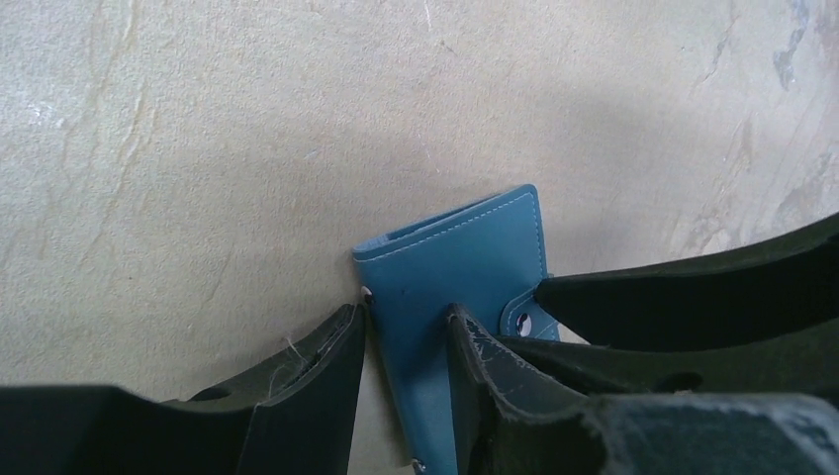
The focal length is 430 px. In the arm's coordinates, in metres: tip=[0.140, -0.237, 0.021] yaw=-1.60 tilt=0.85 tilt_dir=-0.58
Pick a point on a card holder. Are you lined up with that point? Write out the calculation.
Card holder: pixel (465, 247)
Spot straight below the gripper: (403, 313)
Offset right in the picture ≈ 0.024 m
Offset up in the picture ≈ 0.022 m
Picture right, in the arm's axes = (cos(yaw), sin(yaw)) = (cos(-1.60), sin(-1.60)) = (-0.029, -1.000)
Picture up, in the arm's axes = (-sin(yaw), cos(yaw)) = (1.000, -0.029)
Move = offset right · picture right + offset up · picture up = 0.024 · (-0.029, -1.000) + 0.022 · (1.000, -0.029) = (0.021, -0.025) m
Target = tip + move = (0.140, -0.237) + (0.021, -0.025) = (0.161, -0.262) m
Length of the move = √(0.021² + (-0.025)²) = 0.033 m
Lined up (within 0.02 m)? 0.033 ≥ 0.02, so no
